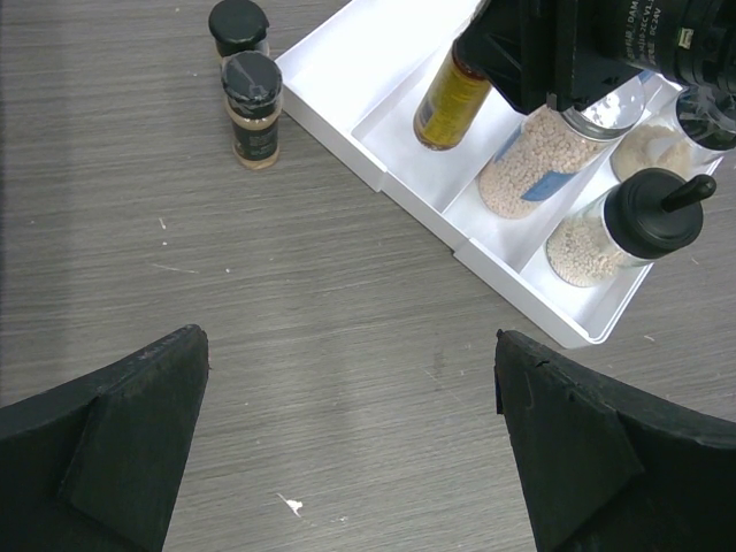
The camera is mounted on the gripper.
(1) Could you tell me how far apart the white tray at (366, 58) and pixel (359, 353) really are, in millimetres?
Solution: 280
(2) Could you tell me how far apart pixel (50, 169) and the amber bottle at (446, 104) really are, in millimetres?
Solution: 324
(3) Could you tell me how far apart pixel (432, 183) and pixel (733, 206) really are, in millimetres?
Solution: 309
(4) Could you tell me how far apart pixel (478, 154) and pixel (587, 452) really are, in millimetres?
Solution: 405
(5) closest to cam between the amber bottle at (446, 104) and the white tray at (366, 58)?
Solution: amber bottle
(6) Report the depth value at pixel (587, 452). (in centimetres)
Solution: 9.1
